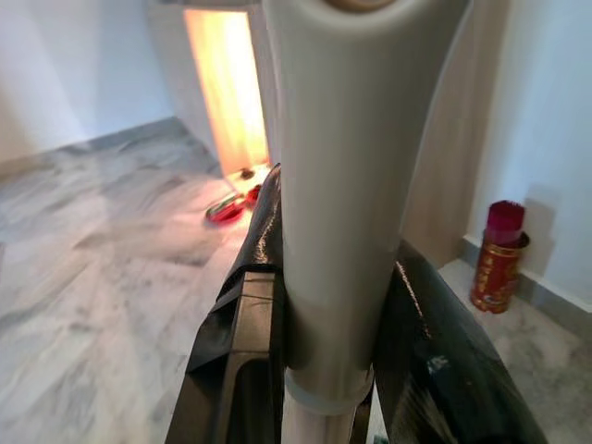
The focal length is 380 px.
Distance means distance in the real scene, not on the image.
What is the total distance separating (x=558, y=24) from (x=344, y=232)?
967mm

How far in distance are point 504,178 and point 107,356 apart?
1.15 metres

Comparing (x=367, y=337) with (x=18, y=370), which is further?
(x=18, y=370)

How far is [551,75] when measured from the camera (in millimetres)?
796

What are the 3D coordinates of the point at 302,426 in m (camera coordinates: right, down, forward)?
(0.001, 0.056, 0.102)

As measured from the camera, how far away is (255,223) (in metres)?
0.09

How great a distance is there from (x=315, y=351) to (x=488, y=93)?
0.99m

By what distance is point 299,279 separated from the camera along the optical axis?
2.59 inches

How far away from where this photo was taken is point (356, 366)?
8.0cm

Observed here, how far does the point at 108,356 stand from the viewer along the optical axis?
1.03 m

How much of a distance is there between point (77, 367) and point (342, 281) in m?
1.19

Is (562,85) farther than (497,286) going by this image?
No

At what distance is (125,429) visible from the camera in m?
0.86

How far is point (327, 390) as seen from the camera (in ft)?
0.28

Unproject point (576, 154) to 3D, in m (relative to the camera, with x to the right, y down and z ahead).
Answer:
(0.588, -0.143, 0.799)

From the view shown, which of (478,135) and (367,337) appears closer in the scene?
(367,337)

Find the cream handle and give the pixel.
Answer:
[343,186]

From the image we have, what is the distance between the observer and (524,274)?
997 mm
